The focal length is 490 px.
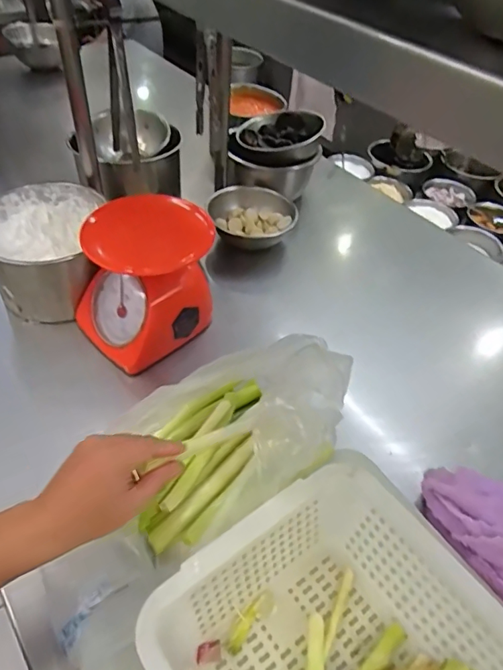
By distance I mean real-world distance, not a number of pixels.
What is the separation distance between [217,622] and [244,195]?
707mm

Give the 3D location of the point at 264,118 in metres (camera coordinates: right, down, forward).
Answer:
(0.027, -0.447, 1.006)

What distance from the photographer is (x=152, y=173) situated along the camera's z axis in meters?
0.854

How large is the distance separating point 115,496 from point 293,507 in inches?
5.92

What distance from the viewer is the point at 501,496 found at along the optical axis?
1.752 ft

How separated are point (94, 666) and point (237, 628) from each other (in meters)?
0.121

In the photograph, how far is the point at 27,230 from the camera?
0.750 meters

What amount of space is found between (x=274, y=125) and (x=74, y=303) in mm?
597

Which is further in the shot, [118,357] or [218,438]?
[118,357]

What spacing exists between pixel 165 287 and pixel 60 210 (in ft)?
0.851

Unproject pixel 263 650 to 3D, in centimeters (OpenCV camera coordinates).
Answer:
(1.1, 27.4, 42.4)

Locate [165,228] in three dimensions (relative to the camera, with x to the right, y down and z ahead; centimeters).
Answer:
(-10.9, -13.7, 62.4)

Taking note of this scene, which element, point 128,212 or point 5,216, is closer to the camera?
point 128,212

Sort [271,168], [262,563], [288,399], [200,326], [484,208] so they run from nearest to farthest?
1. [262,563]
2. [288,399]
3. [200,326]
4. [271,168]
5. [484,208]

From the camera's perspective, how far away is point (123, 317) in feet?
2.217

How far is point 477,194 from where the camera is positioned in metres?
1.232

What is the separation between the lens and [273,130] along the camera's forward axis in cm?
102.9

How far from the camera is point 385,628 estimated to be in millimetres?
440

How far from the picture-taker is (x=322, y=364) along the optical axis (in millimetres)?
488

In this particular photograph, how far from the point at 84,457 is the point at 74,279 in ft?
1.153

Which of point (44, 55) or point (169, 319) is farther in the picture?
point (44, 55)

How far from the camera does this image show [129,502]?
0.395 metres

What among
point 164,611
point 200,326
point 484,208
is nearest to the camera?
point 164,611
